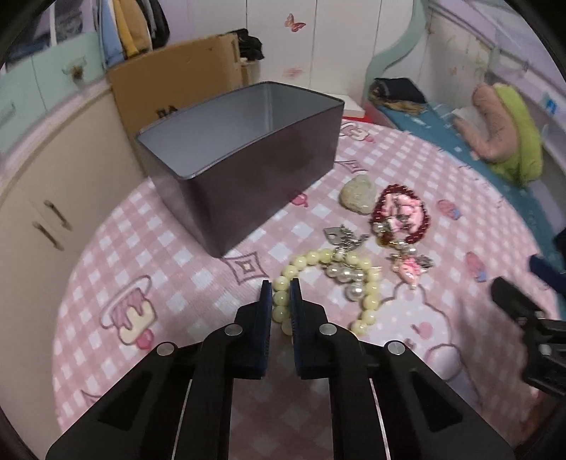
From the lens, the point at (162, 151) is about 0.154 meters away.
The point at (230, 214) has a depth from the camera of 0.128 meters.
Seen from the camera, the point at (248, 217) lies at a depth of 0.144 meters.
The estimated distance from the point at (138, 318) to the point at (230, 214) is 0.095 meters.
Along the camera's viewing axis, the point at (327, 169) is 0.193 meters out.
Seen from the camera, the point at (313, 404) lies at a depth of 0.091 meters.
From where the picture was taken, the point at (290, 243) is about 0.152 meters away.
